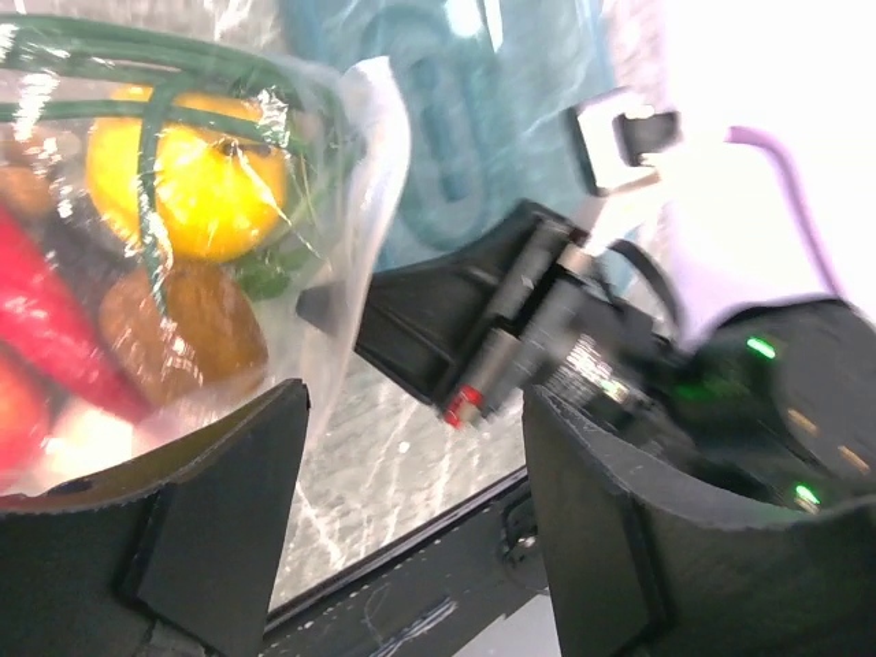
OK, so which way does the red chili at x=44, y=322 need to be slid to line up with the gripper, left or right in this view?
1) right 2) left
1
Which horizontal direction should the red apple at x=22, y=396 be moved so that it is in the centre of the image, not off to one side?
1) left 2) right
2
